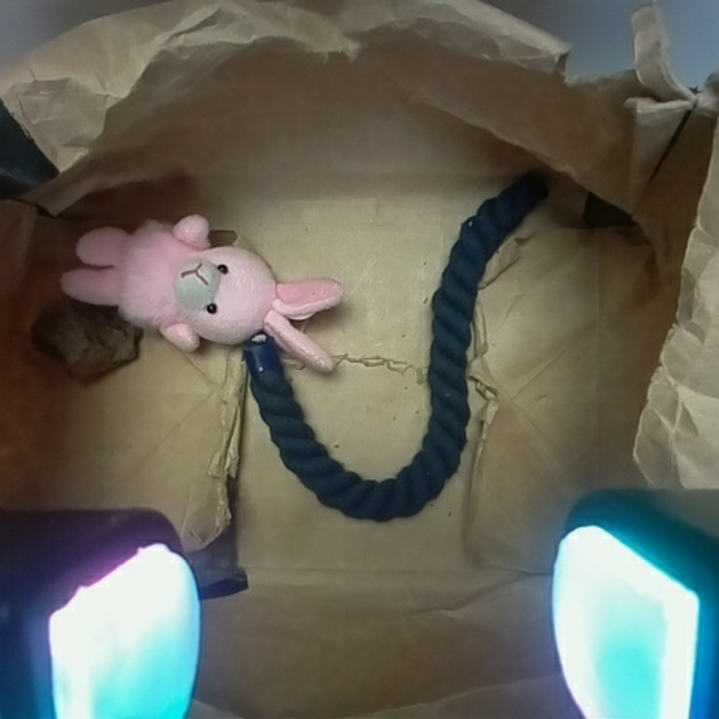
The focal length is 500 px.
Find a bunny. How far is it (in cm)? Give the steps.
Location: (173, 283)
Edges: (87, 233), (312, 340)
Size in pixels = sqrt((312 - 87)**2 + (340 - 233)**2) = 249 px
Real size ~ 9.7 cm
Distance from the camera = focal length * real size / size in pixels = 500 * 9.7 / 249 = 19.5 cm
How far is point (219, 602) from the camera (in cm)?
21.5
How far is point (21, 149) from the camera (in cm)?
12.1
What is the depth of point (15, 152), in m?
0.120
